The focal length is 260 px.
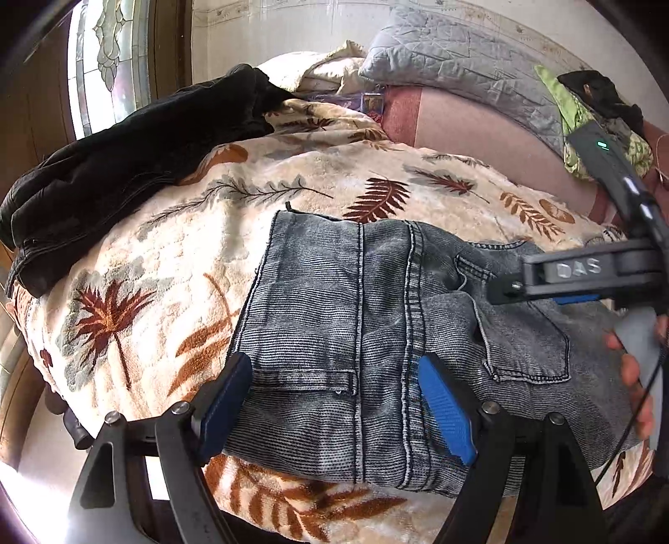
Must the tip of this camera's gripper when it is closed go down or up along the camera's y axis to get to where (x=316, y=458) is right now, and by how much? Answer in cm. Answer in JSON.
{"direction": "down", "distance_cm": 3.2}

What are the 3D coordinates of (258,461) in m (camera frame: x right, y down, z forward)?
(-0.031, 0.073, 0.087)

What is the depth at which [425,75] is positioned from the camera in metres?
0.45

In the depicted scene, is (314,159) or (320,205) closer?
(320,205)

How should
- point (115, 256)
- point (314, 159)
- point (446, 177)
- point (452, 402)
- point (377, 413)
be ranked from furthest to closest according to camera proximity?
point (446, 177) → point (314, 159) → point (115, 256) → point (377, 413) → point (452, 402)

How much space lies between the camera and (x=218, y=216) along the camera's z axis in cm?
22.9

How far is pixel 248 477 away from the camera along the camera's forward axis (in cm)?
10.4

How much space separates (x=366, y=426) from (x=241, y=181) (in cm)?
30.3

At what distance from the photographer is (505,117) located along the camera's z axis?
449 millimetres

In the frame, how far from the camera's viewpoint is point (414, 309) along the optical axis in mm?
143

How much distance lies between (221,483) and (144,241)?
22.9cm

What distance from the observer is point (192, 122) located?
0.30 m

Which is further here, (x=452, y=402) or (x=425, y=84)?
(x=425, y=84)

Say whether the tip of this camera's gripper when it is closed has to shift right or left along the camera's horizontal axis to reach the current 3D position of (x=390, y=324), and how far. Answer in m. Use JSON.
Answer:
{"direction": "right", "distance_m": 0.032}

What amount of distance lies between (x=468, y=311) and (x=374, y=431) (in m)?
0.09

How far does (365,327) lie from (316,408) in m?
0.05

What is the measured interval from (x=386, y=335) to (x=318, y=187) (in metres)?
0.22

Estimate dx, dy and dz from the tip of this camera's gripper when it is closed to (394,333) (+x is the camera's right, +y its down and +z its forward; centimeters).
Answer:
(3.3, -1.1, 0.1)

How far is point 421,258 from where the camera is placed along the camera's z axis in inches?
6.62

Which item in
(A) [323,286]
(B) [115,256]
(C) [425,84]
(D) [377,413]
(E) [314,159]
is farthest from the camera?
(C) [425,84]

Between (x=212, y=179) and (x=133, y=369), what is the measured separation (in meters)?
0.25

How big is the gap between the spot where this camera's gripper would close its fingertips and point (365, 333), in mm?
21

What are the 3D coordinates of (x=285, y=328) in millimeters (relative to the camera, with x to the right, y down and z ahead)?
(-25, 21, 133)

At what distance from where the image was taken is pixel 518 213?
1.134 feet

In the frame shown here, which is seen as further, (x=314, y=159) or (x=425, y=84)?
(x=425, y=84)

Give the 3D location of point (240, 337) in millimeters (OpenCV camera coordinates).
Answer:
(-52, 27, 134)

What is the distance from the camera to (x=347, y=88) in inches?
20.71
